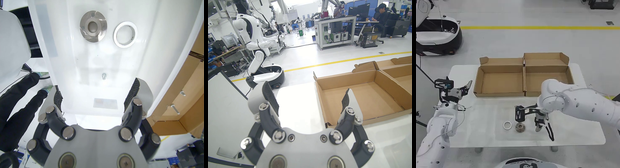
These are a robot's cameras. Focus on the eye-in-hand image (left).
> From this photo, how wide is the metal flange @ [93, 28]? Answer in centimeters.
about 5.4 centimeters
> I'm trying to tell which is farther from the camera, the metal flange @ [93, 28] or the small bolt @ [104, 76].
the small bolt
